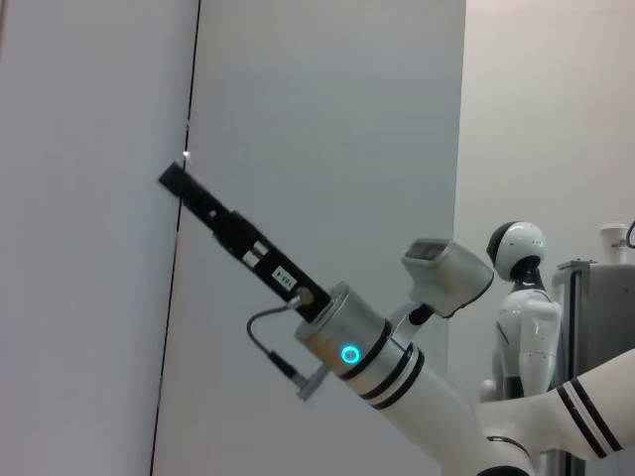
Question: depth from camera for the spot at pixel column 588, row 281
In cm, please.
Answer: The camera is 186.5 cm from the spot at pixel column 588, row 281.

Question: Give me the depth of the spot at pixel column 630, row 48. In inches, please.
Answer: Around 93.6 in.

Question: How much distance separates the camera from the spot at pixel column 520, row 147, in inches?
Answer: About 94.6 in.

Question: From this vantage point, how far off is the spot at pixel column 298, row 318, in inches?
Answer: The depth is 32.5 in.

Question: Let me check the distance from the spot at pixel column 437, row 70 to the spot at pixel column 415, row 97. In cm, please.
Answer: Best guess: 4.7 cm.

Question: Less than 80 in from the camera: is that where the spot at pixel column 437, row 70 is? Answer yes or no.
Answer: yes

